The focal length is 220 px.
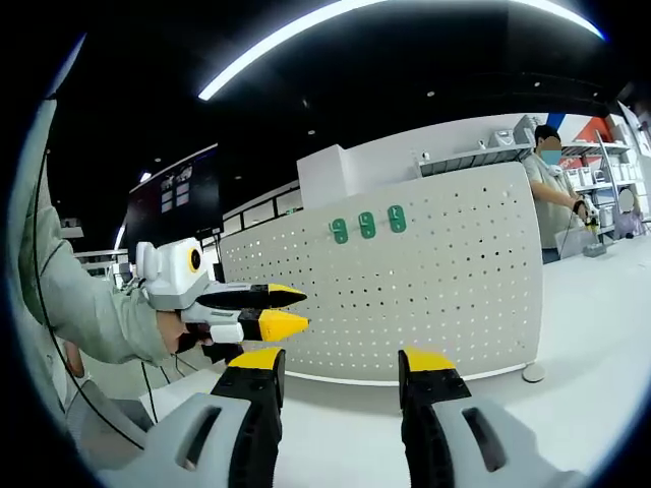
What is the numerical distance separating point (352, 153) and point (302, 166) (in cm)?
78.6

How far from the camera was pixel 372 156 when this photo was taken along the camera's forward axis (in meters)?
2.853

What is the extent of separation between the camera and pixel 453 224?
30.1 centimetres

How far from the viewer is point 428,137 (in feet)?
8.085

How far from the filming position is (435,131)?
2408 mm

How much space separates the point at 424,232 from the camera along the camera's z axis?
321 millimetres

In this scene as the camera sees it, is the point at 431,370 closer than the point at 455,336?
Yes

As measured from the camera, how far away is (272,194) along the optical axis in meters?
4.241

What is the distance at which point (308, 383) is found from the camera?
1.356 ft

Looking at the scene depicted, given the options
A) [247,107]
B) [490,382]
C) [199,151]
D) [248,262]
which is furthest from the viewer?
[247,107]

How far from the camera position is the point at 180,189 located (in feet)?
2.126

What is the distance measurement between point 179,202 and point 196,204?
0.319ft

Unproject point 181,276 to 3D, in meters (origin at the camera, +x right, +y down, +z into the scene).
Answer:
(-0.153, 0.025, 0.171)

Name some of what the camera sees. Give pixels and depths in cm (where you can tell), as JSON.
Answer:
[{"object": "white pegboard mounting plate", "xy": [448, 295], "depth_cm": 31.1}, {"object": "person", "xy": [554, 193]}, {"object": "grey sleeve", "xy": [81, 305]}]

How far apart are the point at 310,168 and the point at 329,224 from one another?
293.8cm

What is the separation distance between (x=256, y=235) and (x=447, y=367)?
0.467 meters

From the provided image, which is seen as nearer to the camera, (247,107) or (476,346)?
(476,346)

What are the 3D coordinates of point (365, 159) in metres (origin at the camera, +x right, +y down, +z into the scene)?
(0.414, -1.323, 2.907)
